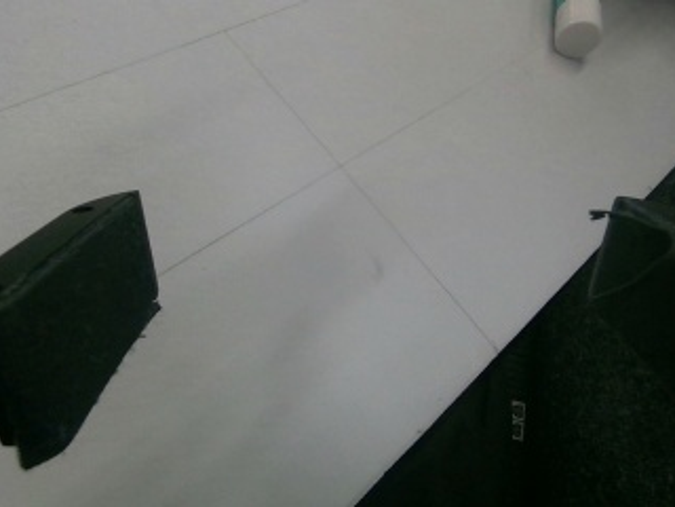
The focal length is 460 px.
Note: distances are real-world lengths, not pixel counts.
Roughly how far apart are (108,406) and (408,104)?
19.1 cm

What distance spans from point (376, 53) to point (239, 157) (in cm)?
10.3

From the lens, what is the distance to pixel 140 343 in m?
0.160

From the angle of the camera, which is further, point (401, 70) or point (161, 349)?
point (401, 70)

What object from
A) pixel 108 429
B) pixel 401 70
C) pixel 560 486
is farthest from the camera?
pixel 401 70

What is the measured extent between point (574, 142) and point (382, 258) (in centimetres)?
14.7

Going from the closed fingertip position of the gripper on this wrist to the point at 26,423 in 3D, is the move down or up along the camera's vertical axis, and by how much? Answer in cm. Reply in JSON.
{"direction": "down", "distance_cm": 2.7}

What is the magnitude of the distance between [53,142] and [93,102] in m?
0.025

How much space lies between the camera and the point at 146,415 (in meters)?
0.152

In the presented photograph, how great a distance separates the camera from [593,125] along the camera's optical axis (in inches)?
10.61

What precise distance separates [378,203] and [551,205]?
3.78 inches

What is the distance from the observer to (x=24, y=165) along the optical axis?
17.5 centimetres

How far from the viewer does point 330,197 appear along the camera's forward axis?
8.02 inches

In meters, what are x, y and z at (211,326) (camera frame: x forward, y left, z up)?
(0.169, 0.046, -0.027)

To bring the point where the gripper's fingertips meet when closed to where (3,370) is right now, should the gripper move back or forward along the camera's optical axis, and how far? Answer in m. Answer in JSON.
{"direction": "back", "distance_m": 0.050}

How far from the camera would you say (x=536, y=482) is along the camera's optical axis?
0.187 m

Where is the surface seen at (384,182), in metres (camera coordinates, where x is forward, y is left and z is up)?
(0.215, -0.022, 0.033)

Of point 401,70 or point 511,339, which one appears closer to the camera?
point 511,339

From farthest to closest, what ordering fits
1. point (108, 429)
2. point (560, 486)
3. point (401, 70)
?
point (401, 70) → point (560, 486) → point (108, 429)

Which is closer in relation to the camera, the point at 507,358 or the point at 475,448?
the point at 475,448

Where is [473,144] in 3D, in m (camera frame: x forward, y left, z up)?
(0.239, -0.071, 0.057)

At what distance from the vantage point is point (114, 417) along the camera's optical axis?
0.149m

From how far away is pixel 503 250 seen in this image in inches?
8.53

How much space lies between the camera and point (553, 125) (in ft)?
0.855

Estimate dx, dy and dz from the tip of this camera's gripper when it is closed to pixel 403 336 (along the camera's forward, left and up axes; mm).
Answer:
(79, -21, -38)

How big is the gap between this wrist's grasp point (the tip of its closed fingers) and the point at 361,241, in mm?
91

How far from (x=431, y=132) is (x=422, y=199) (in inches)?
1.64
